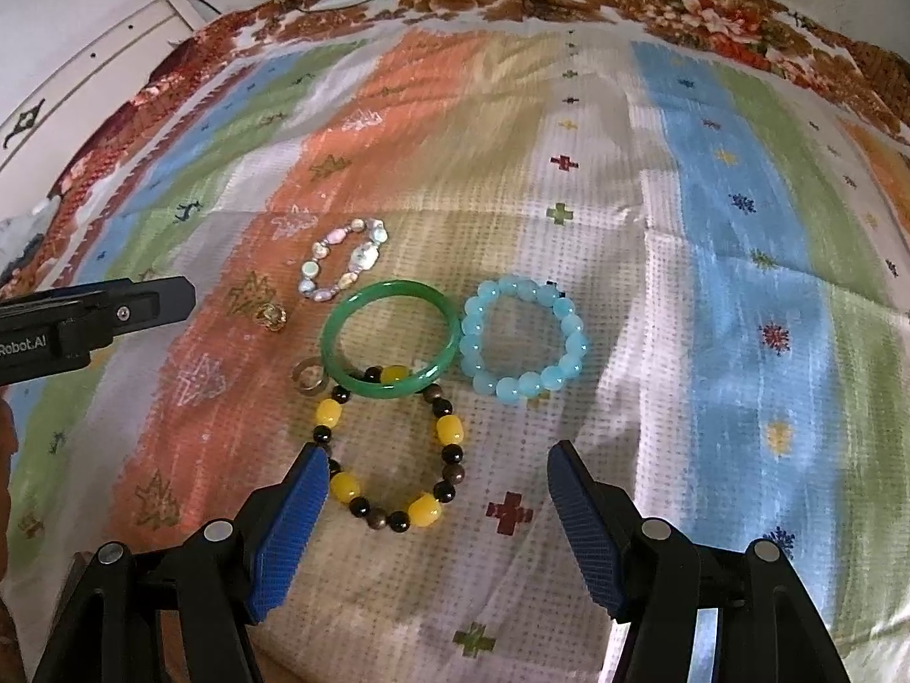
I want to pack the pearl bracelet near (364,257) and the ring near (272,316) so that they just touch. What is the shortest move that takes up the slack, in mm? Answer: ~15 mm
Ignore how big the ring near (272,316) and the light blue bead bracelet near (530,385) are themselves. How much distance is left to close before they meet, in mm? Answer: ~110 mm
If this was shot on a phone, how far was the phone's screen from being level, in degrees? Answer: ~30°
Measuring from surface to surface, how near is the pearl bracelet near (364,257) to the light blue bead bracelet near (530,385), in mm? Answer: ~67 mm
